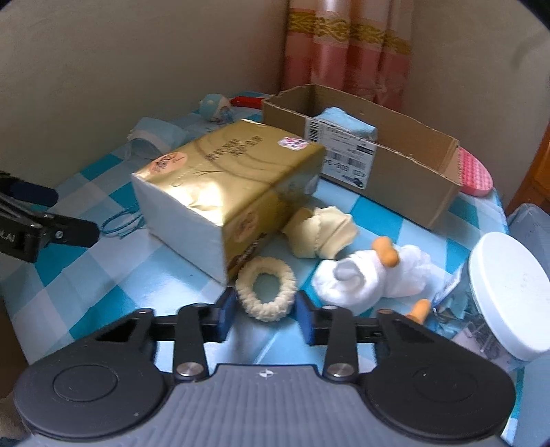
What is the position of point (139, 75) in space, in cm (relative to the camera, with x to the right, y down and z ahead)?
(-18.9, -23.8, 29.0)

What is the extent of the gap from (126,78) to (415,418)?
42.6 centimetres

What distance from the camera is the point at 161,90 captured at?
0.340m

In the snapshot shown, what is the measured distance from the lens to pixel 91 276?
0.559 feet

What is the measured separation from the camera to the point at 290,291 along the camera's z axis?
16.0 centimetres

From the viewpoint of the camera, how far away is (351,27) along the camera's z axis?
1.385ft

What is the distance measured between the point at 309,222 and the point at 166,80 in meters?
0.348

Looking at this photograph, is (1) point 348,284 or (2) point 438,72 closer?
(1) point 348,284

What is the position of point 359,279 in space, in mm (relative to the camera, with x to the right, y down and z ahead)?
(54, 25, 141)

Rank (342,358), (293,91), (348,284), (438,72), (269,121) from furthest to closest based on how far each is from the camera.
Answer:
1. (438,72)
2. (293,91)
3. (269,121)
4. (348,284)
5. (342,358)

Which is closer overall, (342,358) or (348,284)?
(342,358)

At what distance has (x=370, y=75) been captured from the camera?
49.8cm

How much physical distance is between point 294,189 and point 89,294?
18.1cm

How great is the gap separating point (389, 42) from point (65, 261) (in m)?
0.848

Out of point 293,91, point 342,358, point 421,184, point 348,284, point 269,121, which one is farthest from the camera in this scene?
point 293,91

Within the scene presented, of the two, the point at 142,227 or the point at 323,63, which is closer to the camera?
the point at 142,227

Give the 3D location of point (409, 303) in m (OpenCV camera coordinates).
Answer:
(0.111, 0.052, 0.171)

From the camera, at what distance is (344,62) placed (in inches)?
17.26

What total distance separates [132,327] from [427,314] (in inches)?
7.23

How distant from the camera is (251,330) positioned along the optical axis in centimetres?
15.5

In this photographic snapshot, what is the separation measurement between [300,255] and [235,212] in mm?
73

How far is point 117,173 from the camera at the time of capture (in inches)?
10.72

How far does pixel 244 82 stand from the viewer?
0.499m
